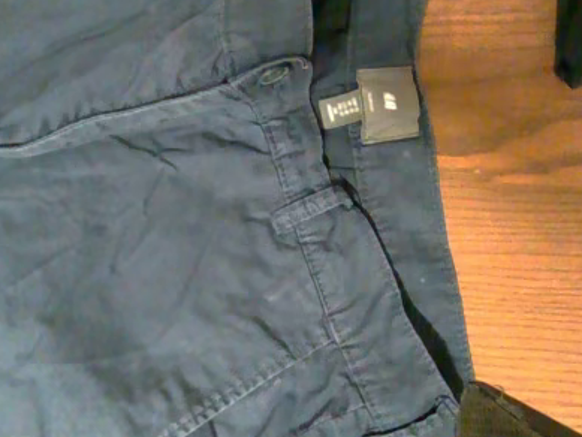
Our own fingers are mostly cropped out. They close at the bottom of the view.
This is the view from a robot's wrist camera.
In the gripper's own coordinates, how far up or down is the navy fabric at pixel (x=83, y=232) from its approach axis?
down: 4.4 cm

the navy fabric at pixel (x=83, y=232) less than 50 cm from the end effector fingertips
yes

